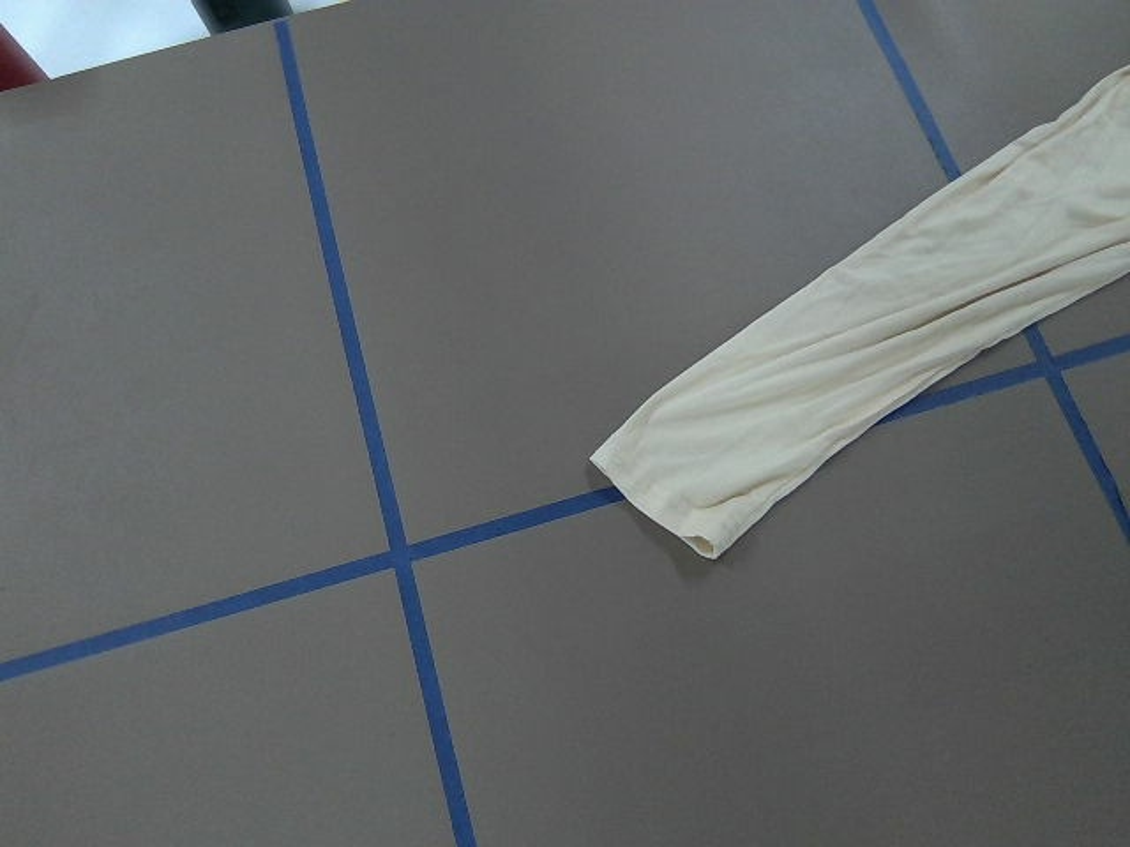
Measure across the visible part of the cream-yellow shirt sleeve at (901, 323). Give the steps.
Actual span ≈ 9.6 cm
Opposite edges: (853, 253), (940, 379)
Span in pixels = √((940 − 853)² + (379 − 253)²) = 153 px
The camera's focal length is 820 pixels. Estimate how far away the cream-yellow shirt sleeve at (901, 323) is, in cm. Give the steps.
Distance = focal length × actual span / span in pixels = 820 × 9.6 / 153 = 51.5 cm
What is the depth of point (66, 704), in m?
0.457
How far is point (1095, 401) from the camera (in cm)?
48.7
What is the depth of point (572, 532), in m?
0.476
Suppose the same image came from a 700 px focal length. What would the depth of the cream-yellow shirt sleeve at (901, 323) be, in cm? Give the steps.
Distance = focal length × actual span / span in pixels = 700 × 9.6 / 153 = 43.9 cm
